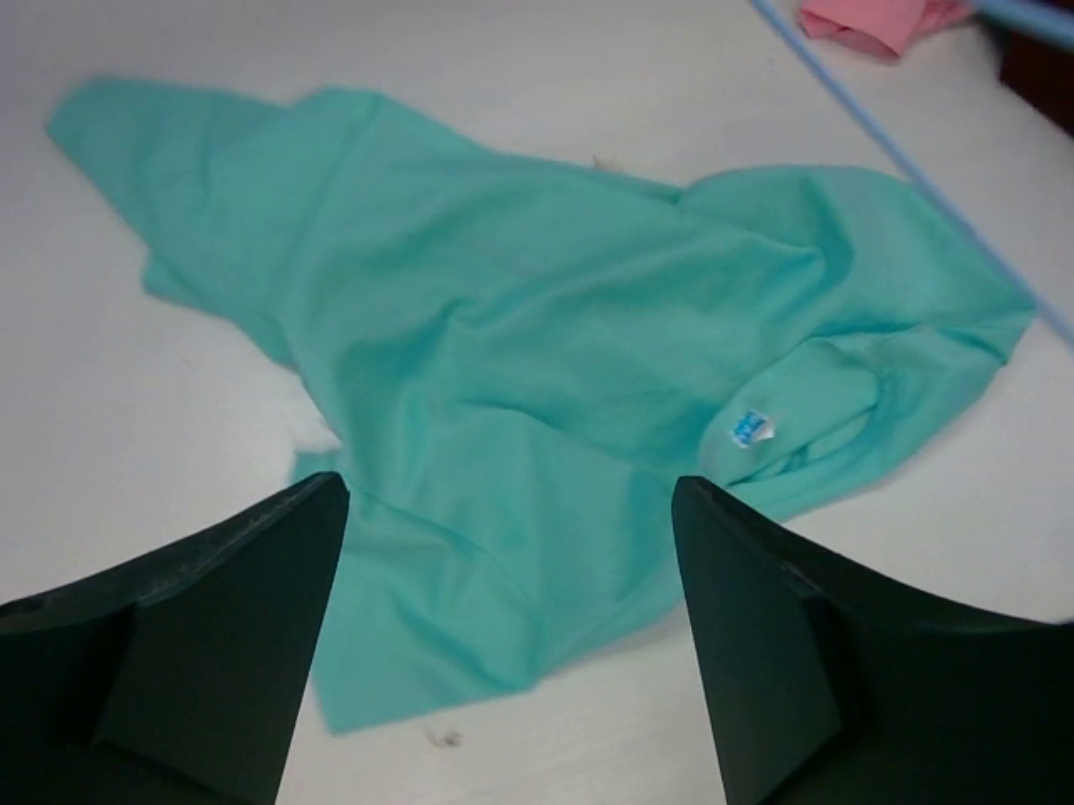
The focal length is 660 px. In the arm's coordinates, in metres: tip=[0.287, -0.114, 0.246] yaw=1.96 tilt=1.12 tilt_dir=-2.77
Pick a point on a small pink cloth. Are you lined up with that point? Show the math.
Small pink cloth: pixel (881, 29)
Going straight down, the gripper lands at: (510, 537)
Offset right in the image ≈ 0.238 m
Offset up in the image ≈ 0.326 m
Image right, in the arm's axes = (cos(yaw), sin(yaw)) = (cos(1.96), sin(1.96)) = (-0.379, 0.925)
Image up, in the arm's axes = (-sin(yaw), cos(yaw)) = (-0.925, -0.379)
Move = offset right × image right + offset up × image up = 0.238 × (-0.379, 0.925) + 0.326 × (-0.925, -0.379) = (-0.392, 0.097) m
Goal = tip + move = (0.287, -0.114) + (-0.392, 0.097) = (-0.105, -0.017) m
Distance to move = √((-0.392)² + 0.097²) = 0.404 m
Lined up (within 0.02 m)? 0.404 ≥ 0.02, so no
